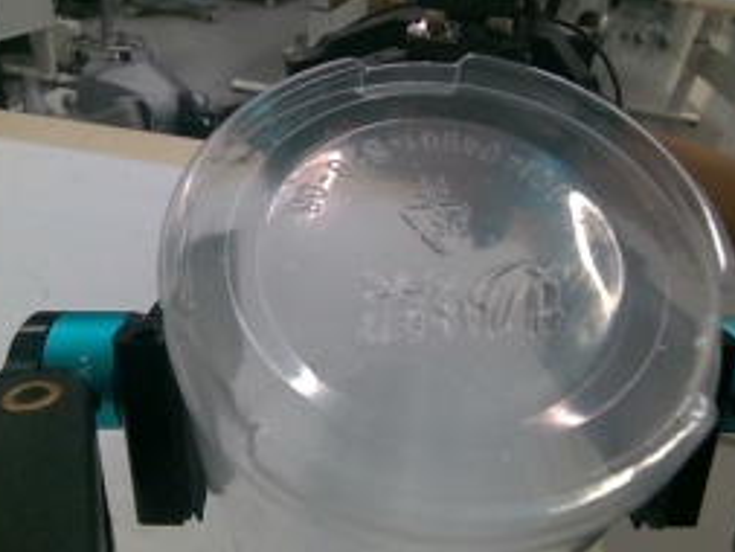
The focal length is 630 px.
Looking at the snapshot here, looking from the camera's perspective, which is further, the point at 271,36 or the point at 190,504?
the point at 271,36

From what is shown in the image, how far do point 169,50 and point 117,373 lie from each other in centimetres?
342.6

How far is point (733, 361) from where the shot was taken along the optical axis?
3.37 inches

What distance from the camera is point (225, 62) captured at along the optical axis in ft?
10.152

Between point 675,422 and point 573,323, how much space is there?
0.049 feet

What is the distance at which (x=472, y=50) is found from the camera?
0.253 meters

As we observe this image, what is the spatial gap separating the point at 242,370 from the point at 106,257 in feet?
1.269

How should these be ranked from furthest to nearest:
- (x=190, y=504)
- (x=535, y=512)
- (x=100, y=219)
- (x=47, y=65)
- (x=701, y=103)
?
(x=701, y=103) > (x=47, y=65) > (x=100, y=219) > (x=190, y=504) > (x=535, y=512)

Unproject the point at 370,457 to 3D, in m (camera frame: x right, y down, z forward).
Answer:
(0.000, 0.019, 0.067)

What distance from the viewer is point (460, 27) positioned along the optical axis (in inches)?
10.05

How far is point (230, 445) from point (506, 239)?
0.136 ft

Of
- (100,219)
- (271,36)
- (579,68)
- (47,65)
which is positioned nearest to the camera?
(579,68)

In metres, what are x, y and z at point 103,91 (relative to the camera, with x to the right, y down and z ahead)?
(-0.811, -0.566, 1.893)

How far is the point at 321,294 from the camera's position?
7.4 centimetres

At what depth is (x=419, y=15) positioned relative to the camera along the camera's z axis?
264 millimetres

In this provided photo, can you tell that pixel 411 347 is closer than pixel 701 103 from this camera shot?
Yes

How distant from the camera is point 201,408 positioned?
2.77 inches

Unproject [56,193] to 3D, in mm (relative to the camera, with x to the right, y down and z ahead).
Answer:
(-245, -65, 486)

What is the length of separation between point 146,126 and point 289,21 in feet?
8.552

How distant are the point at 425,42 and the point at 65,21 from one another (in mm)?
2992

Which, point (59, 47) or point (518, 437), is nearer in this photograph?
point (518, 437)

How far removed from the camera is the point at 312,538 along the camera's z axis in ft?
0.233

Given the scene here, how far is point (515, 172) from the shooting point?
86 mm
